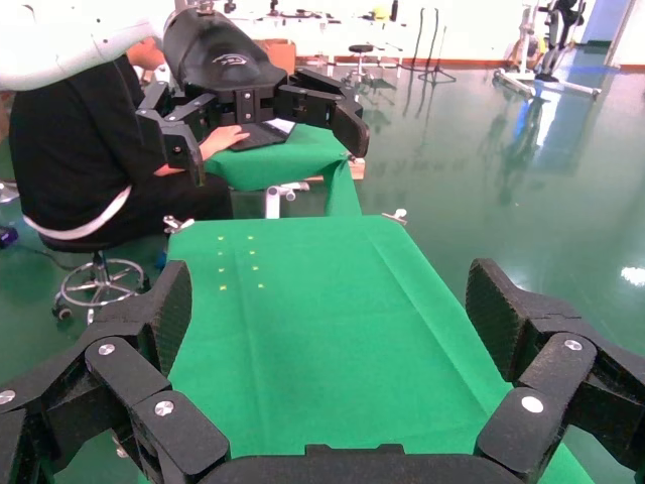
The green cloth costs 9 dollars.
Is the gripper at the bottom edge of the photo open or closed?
The gripper is open, with its two fingers spread wide apart.

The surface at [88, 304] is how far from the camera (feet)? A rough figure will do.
5

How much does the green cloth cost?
The green cloth costs 9 dollars.

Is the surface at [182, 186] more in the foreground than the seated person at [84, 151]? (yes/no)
no

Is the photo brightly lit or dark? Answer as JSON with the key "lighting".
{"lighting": "bright"}

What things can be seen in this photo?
In view are black gripper fingers, a second robot arm with a black gripper, a green cloth-covered table, a person in black clothes, a laptop, stools and some exercise equipment.

